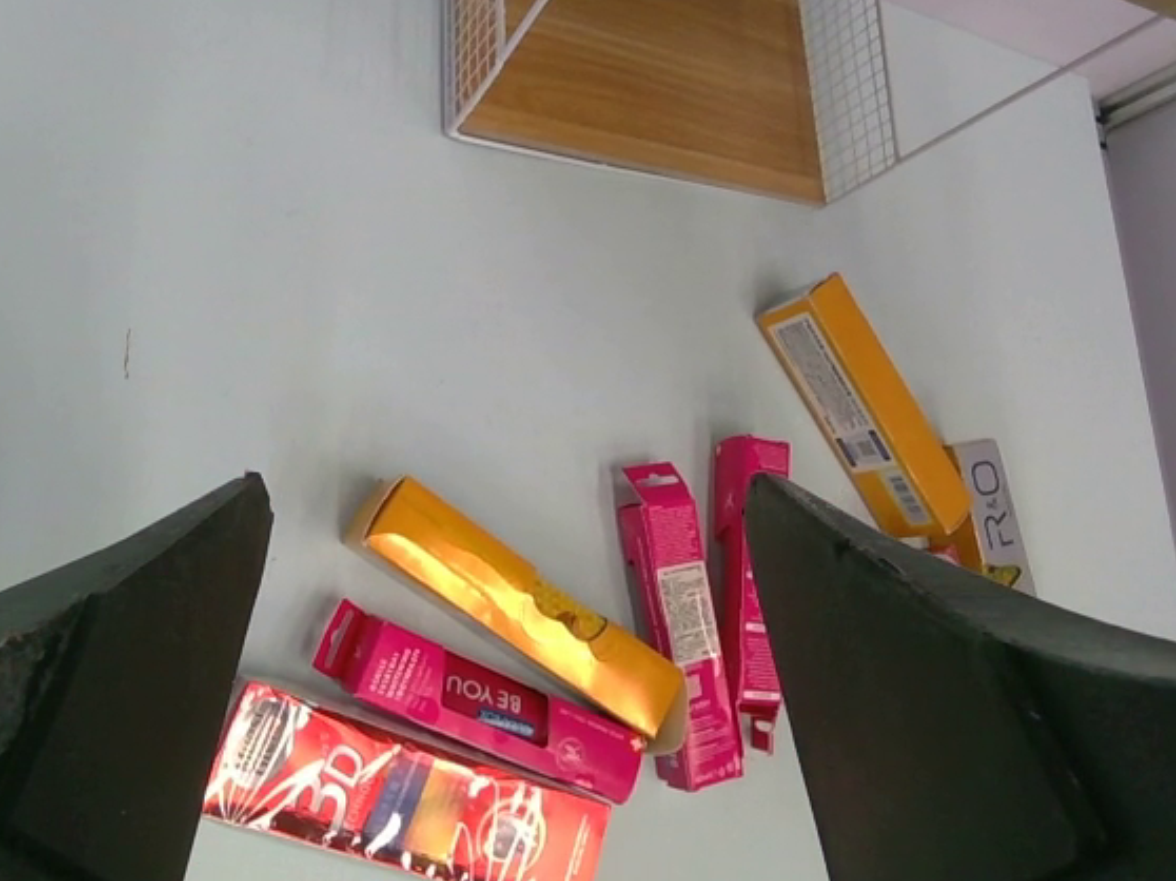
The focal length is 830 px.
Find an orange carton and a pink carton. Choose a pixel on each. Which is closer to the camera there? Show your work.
Orange carton: pixel (822, 338), depth ~ 54.0 cm
Pink carton: pixel (401, 673), depth ~ 39.2 cm
Comparison: 39.2 < 54.0
Answer: pink carton
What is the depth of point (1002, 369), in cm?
67.9
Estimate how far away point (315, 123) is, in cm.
46.8
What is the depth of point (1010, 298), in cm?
70.5
